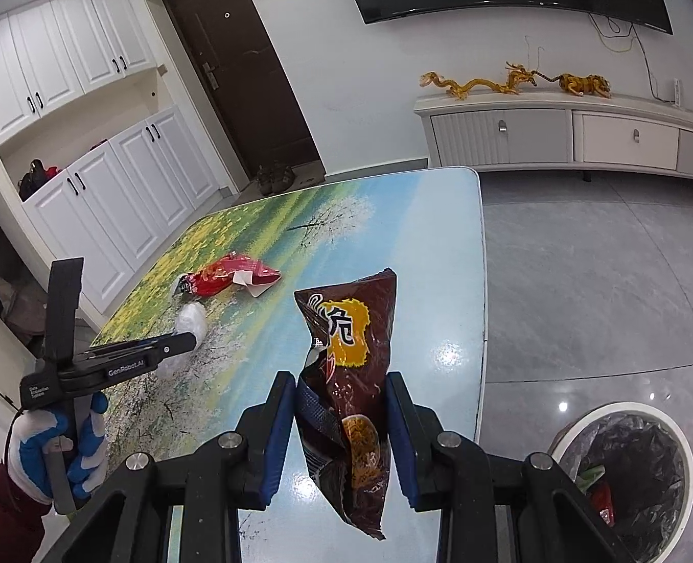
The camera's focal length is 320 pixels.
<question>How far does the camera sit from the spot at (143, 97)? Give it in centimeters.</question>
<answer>approximately 185.4 centimeters</answer>
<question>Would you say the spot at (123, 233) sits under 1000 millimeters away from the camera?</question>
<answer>no</answer>
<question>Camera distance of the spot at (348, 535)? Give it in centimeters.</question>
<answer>approximately 13.2 centimeters</answer>
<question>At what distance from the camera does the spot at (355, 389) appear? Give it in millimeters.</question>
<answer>approximately 100 millimeters</answer>
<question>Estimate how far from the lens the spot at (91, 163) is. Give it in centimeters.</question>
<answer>approximately 133.3 centimeters</answer>
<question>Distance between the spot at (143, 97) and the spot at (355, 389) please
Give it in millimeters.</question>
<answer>approximately 2884 millimeters</answer>
